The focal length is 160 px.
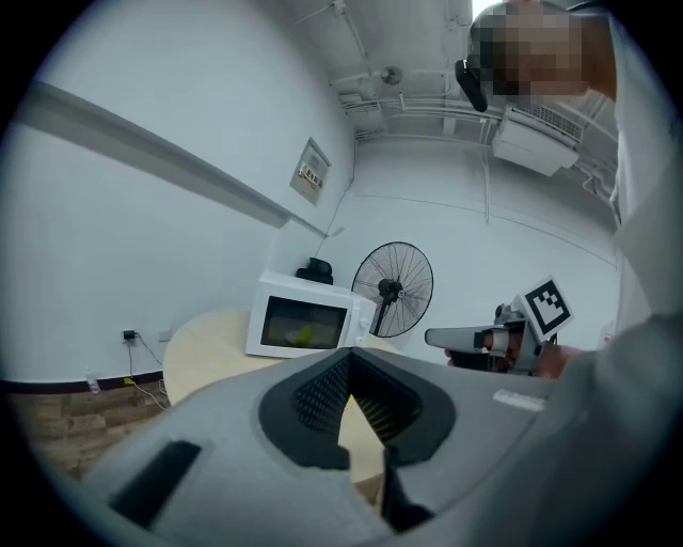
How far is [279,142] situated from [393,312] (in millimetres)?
1663

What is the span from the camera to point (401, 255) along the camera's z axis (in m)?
1.28

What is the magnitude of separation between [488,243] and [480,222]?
0.797 feet

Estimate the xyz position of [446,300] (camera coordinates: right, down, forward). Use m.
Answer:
(1.057, 0.304, 1.502)

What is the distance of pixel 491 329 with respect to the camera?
5.75 inches

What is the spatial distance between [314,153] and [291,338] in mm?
1716

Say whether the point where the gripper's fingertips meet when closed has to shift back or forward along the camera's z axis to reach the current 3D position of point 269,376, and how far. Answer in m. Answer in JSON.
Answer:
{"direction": "back", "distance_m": 0.040}

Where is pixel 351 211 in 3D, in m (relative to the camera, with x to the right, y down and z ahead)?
(0.089, -0.782, 2.010)

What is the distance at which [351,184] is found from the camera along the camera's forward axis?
2066 mm

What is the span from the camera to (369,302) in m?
0.61

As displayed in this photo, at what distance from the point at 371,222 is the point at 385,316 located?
1.13 metres

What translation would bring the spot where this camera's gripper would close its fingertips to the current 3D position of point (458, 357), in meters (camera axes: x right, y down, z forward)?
(0.139, 0.058, 0.060)

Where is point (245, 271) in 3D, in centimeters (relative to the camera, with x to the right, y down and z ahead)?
(-84.5, 0.4, 125.7)

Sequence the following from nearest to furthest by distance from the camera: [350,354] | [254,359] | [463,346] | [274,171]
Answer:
[350,354], [463,346], [254,359], [274,171]

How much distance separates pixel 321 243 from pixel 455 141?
224.8 cm

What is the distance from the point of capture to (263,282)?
44.5 centimetres

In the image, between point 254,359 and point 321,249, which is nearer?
point 254,359

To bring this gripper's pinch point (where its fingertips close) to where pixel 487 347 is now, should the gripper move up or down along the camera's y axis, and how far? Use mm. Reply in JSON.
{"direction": "down", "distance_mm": 38}

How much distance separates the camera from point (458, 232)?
152.8cm

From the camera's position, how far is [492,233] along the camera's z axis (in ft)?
4.56

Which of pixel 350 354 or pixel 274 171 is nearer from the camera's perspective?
pixel 350 354

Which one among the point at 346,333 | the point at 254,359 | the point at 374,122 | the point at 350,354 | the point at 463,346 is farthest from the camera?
the point at 374,122

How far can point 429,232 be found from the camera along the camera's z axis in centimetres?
164.0

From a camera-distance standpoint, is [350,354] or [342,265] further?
[342,265]

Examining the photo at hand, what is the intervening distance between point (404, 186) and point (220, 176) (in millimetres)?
1892

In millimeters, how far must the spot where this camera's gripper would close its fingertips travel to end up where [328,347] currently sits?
511

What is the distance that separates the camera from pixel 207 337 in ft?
1.46
